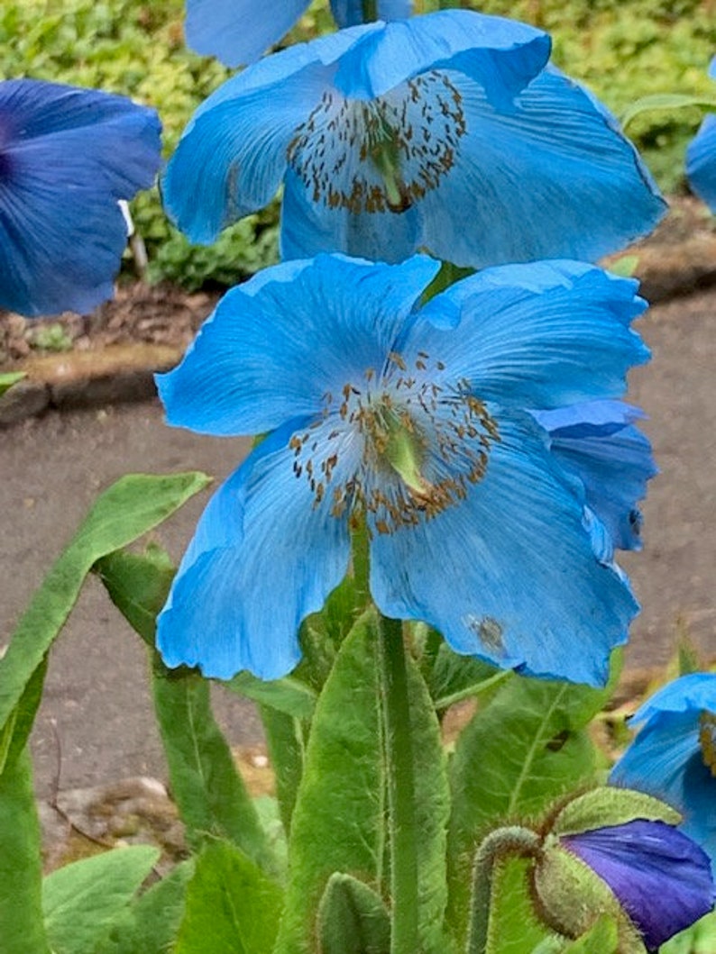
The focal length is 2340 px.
Work out how far the blue flower petal @ (290, 341) is from the camera's viewpoint. It's about 43.8 centimetres away.
I want the one farther from the camera, the green leaf @ (516, 766) or the himalayan blue poppy bloom @ (416, 147). It would be the green leaf.
Checking: how far is the ring of stamens @ (396, 446) from my camera right now? About 46.8 centimetres.
In terms of distance from the camera, does point (320, 643) exceed point (425, 599)? yes
